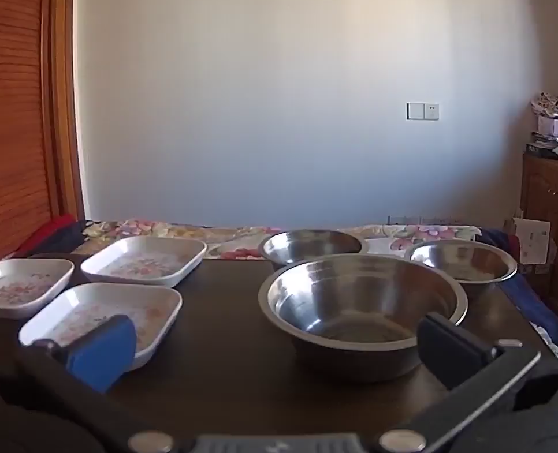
So which is further, the point at (417, 85) or the point at (152, 354)?
point at (417, 85)
Between the point at (196, 60) and the point at (546, 121), which is at greater depth?
point at (196, 60)
distance camera the point at (33, 112)
Measure in feet.
3.8
